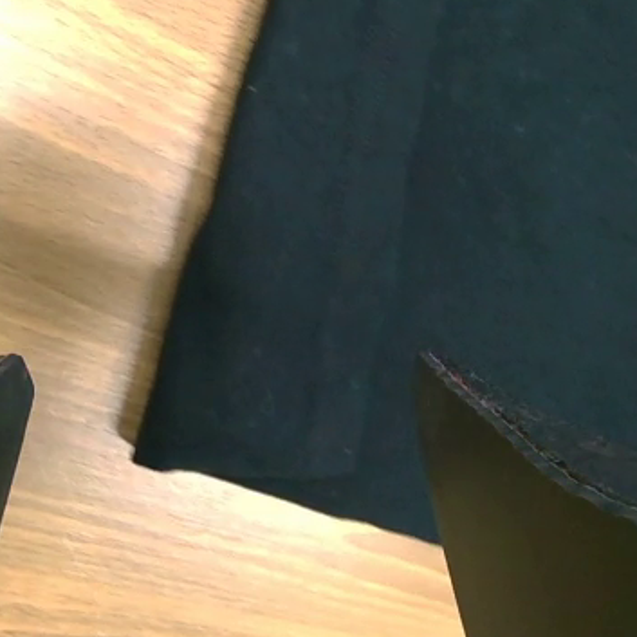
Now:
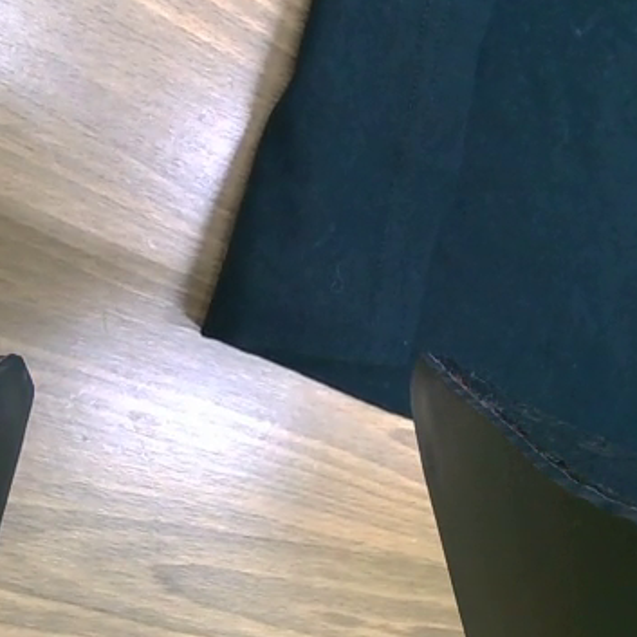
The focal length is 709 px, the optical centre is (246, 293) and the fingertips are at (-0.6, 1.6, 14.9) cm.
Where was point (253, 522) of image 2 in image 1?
[200, 632]
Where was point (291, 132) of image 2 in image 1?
[210, 261]
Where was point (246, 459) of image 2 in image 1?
[188, 570]
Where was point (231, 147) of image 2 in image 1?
[156, 271]
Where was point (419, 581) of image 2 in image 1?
out of view
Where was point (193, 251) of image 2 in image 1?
[123, 374]
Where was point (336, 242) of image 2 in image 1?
[263, 365]
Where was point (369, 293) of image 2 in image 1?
[305, 408]
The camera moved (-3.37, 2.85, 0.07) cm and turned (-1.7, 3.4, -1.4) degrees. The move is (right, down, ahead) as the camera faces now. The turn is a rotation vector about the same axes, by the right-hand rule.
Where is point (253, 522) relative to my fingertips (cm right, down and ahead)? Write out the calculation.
In image 1: (200, 632)
Lens distortion: small
With the camera's turn undone = (200, 632) rotated by (1.7, -3.4, 1.4) degrees = (150, 607)
Shift in x = 150 - 253 = -103 px
Pixels from centre = 150 - 246 = -96 px
Depth = (focal length · move right - pixels from centre · move ahead) / shift = (709 · (-3.37) - (-96) · 0.07) / (-103) = (-2389.33 - (-6.72)) / (-103) = -2382.61 / (-103) = 23.1 cm
Right of the camera = (x - centre x) · depth / focal length = (253 - 246) · 23.1 / 709 = 0.2 cm
Down from the camera = (y - centre y) · depth / focal length = (522 - 293) · 23.1 / 709 = 7.5 cm
Offset = (right, down, depth) - fingertips = (0.2, 7.5, 23.1) - (-0.6, 1.6, 14.9) = (0.8, 5.9, 8.2) cm
Would closing now pinch that exact spot? no
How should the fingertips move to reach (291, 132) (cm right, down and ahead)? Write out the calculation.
In image 1: (210, 261)
Lens distortion: small
With the camera's turn undone = (210, 261) rotated by (1.7, -3.4, 1.4) degrees = (169, 238)
Shift in x = 169 - 291 = -122 px
Pixels from centre = 169 - 246 = -77 px
Depth = (focal length · move right - pixels from centre · move ahead) / shift = (709 · (-3.37) - (-77) · 0.07) / (-122) = (-2389.33 - (-5.39)) / (-122) = -2383.94 / (-122) = 19.5 cm
Right of the camera = (x - centre x) · depth / focal length = (291 - 246) · 19.5 / 709 = 1.2 cm
Down from the camera = (y - centre y) · depth / focal length = (132 - 293) · 19.5 / 709 = -4.4 cm
Offset = (right, down, depth) - fingertips = (1.2, -4.4, 19.5) - (-0.6, 1.6, 14.9) = (1.8, -6.0, 4.6) cm
Would closing now pinch that exact spot? no
